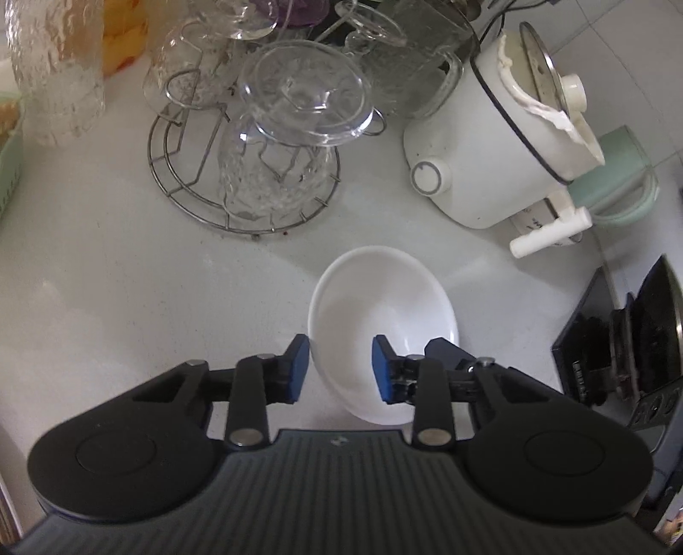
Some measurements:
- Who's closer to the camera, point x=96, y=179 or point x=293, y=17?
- Point x=293, y=17
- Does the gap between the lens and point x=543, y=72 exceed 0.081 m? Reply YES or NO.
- YES
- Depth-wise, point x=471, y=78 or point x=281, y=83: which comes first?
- Point x=281, y=83
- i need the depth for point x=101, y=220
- About 0.180 m
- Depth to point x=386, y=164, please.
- About 0.331 m
